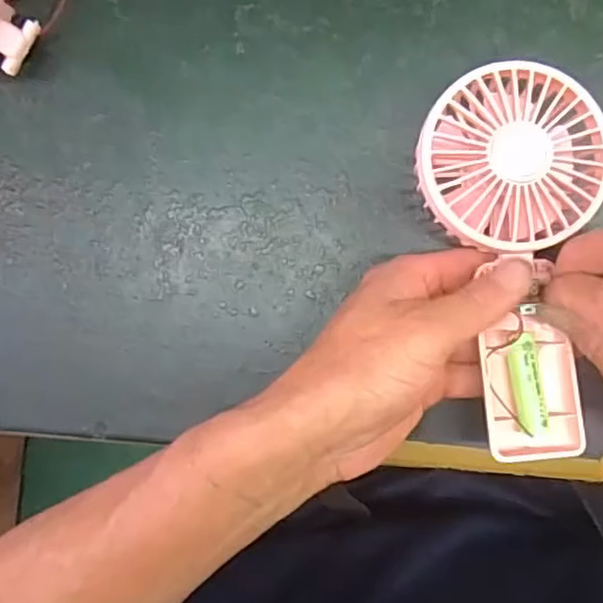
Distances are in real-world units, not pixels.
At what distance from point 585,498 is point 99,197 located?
0.348m

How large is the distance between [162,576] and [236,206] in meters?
0.185

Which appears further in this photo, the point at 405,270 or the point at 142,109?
the point at 142,109

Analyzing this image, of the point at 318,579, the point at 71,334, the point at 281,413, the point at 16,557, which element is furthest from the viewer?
the point at 71,334

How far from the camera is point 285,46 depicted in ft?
1.078

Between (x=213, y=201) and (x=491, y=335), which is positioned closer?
(x=491, y=335)

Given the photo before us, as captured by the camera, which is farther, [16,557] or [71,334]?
[71,334]

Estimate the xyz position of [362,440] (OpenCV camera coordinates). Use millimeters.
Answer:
(26, 59, 261)

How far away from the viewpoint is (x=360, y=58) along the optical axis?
32.4 centimetres

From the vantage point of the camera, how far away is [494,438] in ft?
0.947

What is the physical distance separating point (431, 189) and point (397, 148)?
0.057 meters

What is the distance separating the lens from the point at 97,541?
0.921 feet

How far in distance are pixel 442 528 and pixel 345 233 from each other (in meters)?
0.174

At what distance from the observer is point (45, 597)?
0.270m

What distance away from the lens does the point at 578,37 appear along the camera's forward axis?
311 mm

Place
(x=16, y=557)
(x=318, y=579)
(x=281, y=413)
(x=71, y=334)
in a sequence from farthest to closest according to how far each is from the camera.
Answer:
(x=71, y=334) → (x=318, y=579) → (x=16, y=557) → (x=281, y=413)

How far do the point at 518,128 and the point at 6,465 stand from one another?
0.999 metres

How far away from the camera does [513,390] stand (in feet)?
0.963

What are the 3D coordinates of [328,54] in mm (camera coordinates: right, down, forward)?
(15, -134, 326)

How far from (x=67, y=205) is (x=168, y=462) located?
16.0 centimetres

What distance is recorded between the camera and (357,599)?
0.989 ft

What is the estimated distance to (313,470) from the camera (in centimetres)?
27.1

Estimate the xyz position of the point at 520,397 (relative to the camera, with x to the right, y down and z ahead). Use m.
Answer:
(0.105, 0.046, 0.291)
